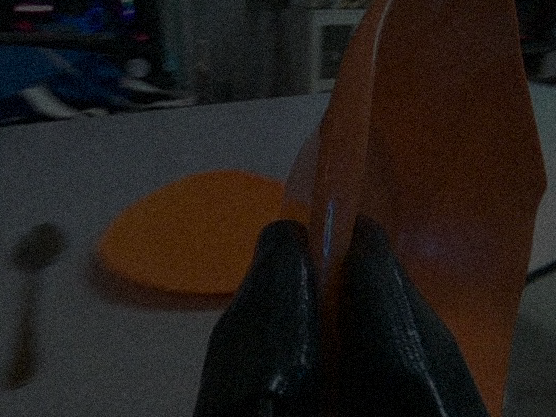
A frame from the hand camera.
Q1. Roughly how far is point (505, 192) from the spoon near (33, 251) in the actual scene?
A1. 14.5in.

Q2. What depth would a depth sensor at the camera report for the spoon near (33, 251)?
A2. 14.7in.

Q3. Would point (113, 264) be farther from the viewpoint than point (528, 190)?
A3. Yes.

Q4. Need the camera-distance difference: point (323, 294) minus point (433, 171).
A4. -4.6in.

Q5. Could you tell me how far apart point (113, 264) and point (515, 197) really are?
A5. 11.2in.

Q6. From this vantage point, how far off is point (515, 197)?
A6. 7.8in.

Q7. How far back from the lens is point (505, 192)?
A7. 7.8in.

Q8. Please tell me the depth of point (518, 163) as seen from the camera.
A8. 7.6in.

